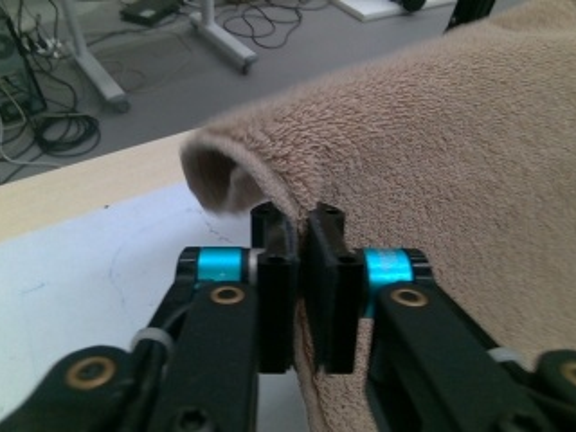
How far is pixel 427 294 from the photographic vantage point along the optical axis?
3.02 inches

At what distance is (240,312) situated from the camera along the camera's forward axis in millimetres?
69

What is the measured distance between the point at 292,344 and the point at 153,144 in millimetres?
279

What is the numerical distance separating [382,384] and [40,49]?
1.972m

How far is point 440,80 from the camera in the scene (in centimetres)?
20.6

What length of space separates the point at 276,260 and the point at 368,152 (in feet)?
0.352

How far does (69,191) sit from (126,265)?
87 millimetres

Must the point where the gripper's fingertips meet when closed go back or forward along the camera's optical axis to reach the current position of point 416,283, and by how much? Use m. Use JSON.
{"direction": "back", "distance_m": 0.026}

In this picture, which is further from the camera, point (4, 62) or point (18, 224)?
point (4, 62)

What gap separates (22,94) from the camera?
4.193 feet

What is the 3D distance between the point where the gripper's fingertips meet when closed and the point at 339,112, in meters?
0.086

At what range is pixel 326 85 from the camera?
189mm

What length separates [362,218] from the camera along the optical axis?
178 millimetres

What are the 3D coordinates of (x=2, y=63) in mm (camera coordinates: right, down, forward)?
(-944, -504, 1199)

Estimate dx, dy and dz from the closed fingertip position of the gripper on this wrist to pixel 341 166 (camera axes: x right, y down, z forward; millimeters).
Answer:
(22, -28, 58)

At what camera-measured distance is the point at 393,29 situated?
82.20 inches

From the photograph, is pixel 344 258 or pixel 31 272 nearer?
pixel 344 258

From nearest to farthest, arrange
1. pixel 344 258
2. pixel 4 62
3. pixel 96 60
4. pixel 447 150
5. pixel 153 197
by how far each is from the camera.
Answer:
pixel 344 258 < pixel 447 150 < pixel 153 197 < pixel 4 62 < pixel 96 60

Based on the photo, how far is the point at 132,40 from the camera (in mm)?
1763

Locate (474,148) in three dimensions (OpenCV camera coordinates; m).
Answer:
(0.095, -0.035, 0.207)

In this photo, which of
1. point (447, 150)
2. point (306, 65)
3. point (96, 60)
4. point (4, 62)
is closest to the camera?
point (447, 150)

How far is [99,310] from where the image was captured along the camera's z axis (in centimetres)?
21.4

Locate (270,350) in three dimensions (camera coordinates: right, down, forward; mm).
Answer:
(-4, 30, 86)

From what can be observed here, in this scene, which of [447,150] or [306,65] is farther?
[306,65]

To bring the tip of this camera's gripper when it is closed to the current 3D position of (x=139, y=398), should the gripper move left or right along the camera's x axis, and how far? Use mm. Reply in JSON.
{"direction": "left", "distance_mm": 22}

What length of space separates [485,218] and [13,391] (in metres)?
0.256

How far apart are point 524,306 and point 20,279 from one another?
0.288 metres
